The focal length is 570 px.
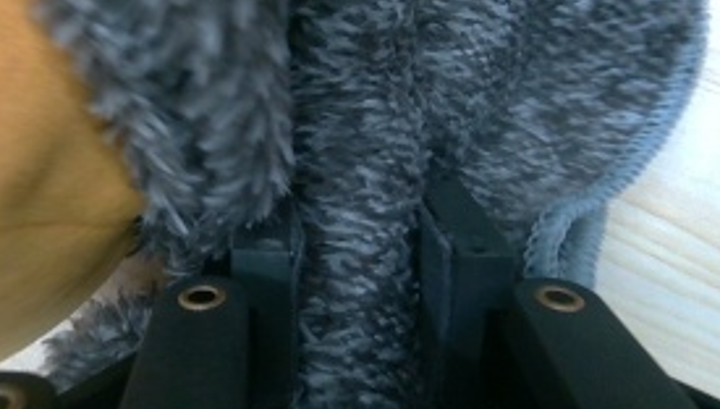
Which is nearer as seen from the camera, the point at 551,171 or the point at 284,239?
the point at 284,239

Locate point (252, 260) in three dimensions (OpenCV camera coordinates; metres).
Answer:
(-0.014, 0.007, 0.074)

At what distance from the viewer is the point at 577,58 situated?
0.099 metres

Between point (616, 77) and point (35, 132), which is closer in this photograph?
point (35, 132)

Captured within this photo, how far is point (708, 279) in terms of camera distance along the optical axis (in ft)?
0.415

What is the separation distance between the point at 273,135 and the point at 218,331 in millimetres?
28

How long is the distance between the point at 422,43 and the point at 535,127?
0.024 metres

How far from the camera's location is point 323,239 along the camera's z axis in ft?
0.276

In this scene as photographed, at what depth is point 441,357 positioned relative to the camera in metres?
0.080

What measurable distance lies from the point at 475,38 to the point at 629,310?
0.224 ft

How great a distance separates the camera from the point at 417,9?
0.092m

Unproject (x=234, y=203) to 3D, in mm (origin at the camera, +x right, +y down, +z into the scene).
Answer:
(-17, 0, 77)

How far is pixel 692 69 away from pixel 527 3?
0.028 meters

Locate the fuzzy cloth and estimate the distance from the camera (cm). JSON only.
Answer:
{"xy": [428, 79], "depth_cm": 9.5}

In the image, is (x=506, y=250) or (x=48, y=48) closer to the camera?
(x=48, y=48)

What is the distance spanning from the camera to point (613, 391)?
0.191ft

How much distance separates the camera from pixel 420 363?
87 mm

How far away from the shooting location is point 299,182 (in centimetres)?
8.5
